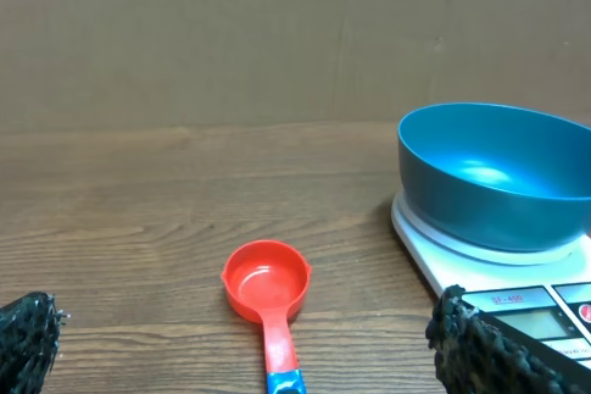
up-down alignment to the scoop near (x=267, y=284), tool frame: Down: 14.5 centimeters.
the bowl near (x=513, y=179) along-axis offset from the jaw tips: 26.8 centimeters.
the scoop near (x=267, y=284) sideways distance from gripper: Right: 1.4 centimeters.
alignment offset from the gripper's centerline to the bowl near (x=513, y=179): Right: 25.4 centimeters and down: 9.9 centimeters.
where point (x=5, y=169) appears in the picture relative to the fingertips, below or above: Above.
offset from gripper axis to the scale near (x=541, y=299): Right: 21.0 centimeters and down: 13.2 centimeters.
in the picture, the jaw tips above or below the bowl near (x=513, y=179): Below.
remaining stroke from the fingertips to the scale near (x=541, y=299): 14.4 centimeters.
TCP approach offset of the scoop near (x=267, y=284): 17.5 centimeters.
